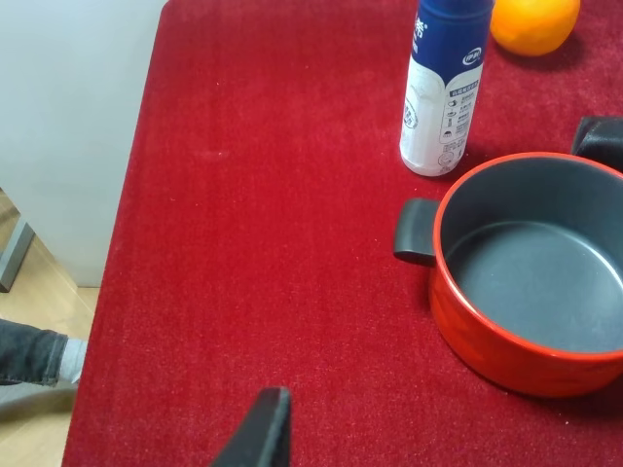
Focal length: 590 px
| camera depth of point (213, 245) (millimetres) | 415 |
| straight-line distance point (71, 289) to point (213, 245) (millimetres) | 928 |
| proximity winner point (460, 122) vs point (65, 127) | point (460, 122) |
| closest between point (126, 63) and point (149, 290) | point (149, 290) |
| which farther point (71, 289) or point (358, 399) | point (71, 289) |
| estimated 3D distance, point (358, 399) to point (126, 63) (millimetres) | 570 |
